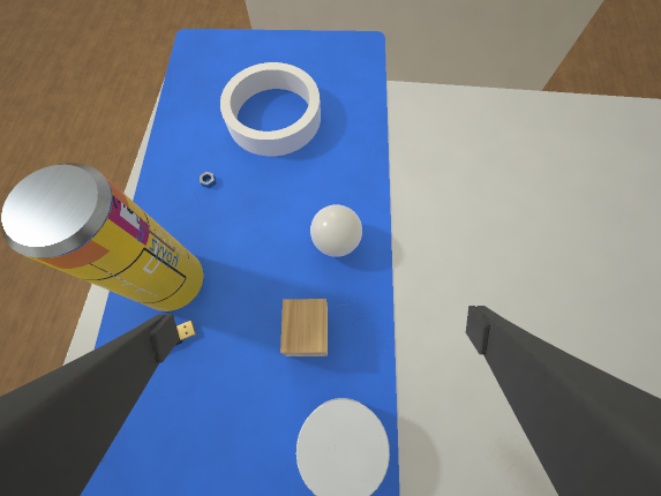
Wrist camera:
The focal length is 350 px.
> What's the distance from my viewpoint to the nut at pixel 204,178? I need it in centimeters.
About 32.9 centimeters
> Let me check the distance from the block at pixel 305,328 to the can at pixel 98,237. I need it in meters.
About 0.134 meters
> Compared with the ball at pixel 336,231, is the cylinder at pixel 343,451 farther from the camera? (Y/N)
N
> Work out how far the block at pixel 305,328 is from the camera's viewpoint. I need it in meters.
About 0.242 meters
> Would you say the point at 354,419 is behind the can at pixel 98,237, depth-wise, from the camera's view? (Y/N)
Y
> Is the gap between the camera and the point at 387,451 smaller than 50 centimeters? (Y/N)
Y
